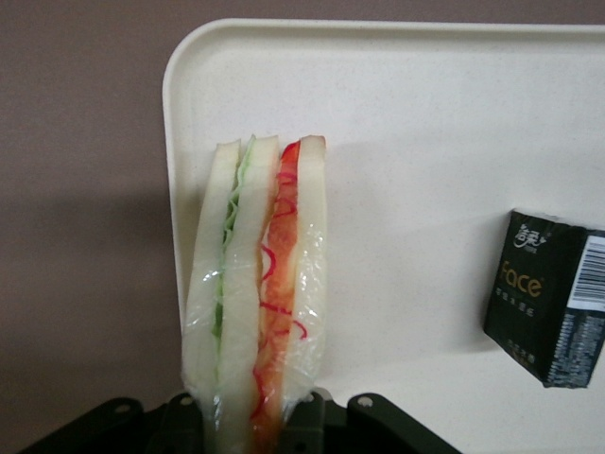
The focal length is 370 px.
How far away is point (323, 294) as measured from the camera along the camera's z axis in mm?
121

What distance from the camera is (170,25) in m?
0.18

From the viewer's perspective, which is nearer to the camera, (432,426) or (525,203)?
(525,203)

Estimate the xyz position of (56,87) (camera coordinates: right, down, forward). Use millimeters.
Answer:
(-121, -70, 178)

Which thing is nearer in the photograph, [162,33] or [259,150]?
[259,150]

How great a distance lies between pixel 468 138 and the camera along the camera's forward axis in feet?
0.63

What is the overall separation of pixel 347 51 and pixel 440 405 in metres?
0.21

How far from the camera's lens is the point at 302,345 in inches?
4.39

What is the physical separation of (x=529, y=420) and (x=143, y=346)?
0.787ft

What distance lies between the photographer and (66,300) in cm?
19.8

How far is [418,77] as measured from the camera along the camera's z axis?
185 millimetres

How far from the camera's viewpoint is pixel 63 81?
177 millimetres

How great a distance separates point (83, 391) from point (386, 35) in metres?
0.25

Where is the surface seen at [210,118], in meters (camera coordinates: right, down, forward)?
(-0.047, -0.056, 0.182)

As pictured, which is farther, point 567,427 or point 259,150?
point 567,427

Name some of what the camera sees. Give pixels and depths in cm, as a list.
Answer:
- sandwich [255,283]: 11.6 cm
- small black box [553,293]: 16.3 cm
- cream tray [424,143]: 19.1 cm

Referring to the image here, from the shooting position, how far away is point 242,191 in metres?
0.13

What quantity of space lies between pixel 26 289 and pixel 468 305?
245 mm
